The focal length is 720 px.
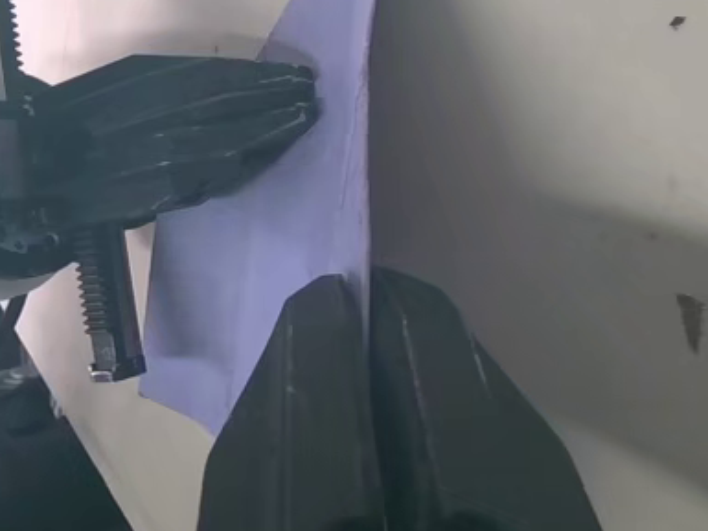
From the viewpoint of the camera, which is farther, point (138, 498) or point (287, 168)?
point (138, 498)

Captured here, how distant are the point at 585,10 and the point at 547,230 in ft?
0.10

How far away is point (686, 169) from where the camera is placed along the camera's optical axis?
0.09 metres

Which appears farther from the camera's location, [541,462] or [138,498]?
[138,498]

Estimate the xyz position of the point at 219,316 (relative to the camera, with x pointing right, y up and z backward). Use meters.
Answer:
(-0.034, -0.013, -0.181)

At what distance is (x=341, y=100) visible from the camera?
12.9 cm

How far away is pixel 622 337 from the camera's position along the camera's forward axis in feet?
0.33

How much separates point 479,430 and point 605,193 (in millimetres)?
45

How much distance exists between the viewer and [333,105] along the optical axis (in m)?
0.13

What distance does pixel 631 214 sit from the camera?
95 millimetres

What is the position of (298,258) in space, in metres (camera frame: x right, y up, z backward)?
(-0.011, 0.002, -0.147)

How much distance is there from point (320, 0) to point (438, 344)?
0.278ft

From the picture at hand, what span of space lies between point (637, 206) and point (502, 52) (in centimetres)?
3.0

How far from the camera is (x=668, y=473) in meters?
0.10

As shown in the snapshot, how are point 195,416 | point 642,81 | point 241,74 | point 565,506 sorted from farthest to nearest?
point 195,416
point 241,74
point 642,81
point 565,506

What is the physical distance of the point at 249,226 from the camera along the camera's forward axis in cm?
16.5

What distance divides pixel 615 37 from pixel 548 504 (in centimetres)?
6.0

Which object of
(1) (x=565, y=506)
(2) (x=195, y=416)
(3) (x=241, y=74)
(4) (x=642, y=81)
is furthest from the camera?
(2) (x=195, y=416)

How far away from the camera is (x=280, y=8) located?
0.495 feet

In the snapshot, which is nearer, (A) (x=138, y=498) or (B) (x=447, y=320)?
(B) (x=447, y=320)

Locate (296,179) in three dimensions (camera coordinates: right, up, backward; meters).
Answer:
(-0.012, 0.018, -0.147)

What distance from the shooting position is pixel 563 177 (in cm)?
10.2

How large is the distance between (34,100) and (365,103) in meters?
0.10
